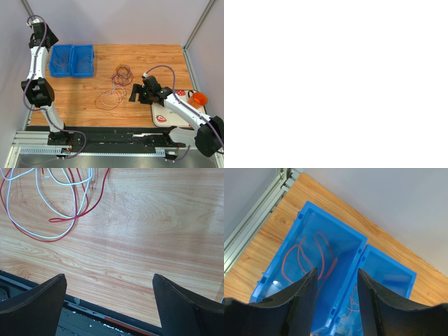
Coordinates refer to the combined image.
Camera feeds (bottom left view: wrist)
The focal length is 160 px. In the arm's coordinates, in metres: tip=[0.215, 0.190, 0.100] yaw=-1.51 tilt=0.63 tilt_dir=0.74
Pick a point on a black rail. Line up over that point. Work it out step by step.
Black rail: at (98, 310)
Going straight down, the gripper lands at: (137, 247)
Offset right in the image ≈ -0.081 m
Offset up in the image ≈ -0.154 m
Image right, in the arm's axes = (cos(yaw), sin(yaw)) = (cos(-1.51), sin(-1.51)) = (0.061, -0.998)
Image up, in the arm's axes = (-sin(yaw), cos(yaw)) = (0.998, 0.061)
Move = offset right · image right + offset up · image up = -0.081 · (0.061, -0.998) + (-0.154) · (0.998, 0.061) = (-0.159, 0.071) m
New position = tip + move = (0.215, 0.190) + (-0.159, 0.071) = (0.056, 0.261) m
Length of the move = √((-0.159)² + 0.071²) = 0.174 m
Lined up before the move (within 0.02 m)? 0.174 ≥ 0.02, so no
